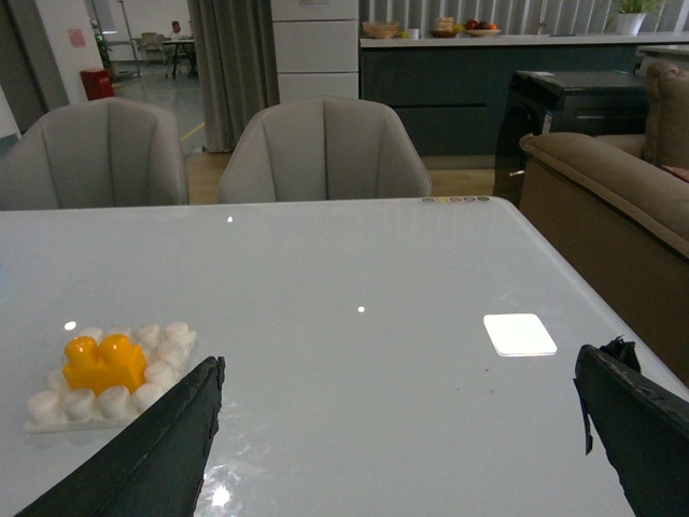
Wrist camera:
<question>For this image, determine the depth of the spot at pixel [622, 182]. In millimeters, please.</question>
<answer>Roughly 1114 millimeters</answer>
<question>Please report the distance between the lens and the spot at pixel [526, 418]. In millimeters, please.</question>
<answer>Roughly 413 millimeters</answer>
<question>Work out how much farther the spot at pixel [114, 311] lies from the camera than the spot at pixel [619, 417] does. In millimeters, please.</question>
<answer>Roughly 496 millimeters</answer>
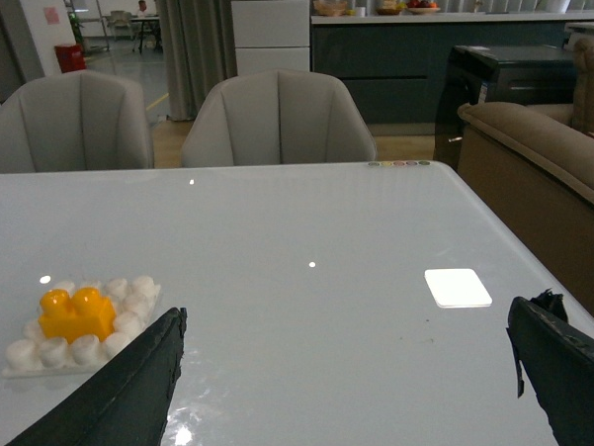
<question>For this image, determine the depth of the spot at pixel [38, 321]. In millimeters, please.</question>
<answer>Roughly 423 millimeters</answer>
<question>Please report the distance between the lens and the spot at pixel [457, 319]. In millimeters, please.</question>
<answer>Roughly 470 millimeters</answer>
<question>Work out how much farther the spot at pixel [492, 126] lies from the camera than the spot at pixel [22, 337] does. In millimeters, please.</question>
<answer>Roughly 944 millimeters</answer>
